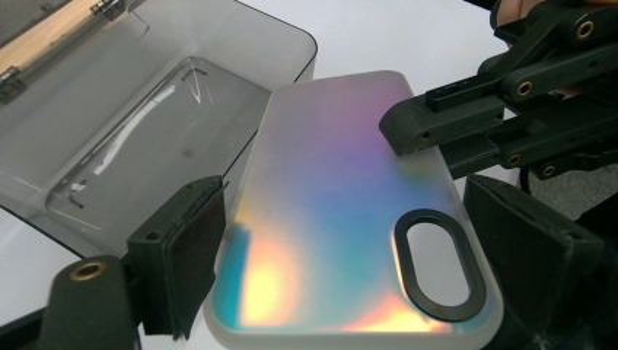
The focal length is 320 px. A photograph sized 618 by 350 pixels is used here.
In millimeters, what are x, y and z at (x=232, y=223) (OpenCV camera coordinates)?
(-22, 14, 92)

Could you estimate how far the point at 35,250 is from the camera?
0.877ft

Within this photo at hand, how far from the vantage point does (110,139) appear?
31.6 centimetres

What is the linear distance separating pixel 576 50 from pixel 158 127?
33.2 centimetres

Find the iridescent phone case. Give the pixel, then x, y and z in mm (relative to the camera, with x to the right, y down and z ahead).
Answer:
(343,219), at (9, 12, 87)

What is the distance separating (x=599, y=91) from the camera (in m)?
0.131

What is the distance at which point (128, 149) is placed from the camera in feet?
1.030

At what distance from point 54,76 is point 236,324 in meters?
0.277

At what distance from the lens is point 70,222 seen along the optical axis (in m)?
0.278

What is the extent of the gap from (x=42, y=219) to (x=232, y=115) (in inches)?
7.68

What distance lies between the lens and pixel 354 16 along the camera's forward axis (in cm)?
42.7

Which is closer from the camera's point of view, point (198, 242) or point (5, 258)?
point (198, 242)

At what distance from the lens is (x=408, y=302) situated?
7.1cm

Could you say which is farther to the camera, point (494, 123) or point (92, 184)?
point (92, 184)

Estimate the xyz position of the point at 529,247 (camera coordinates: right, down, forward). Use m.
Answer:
(0.047, 0.015, 0.066)

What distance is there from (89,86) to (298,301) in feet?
1.009

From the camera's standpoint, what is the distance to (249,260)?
82 millimetres
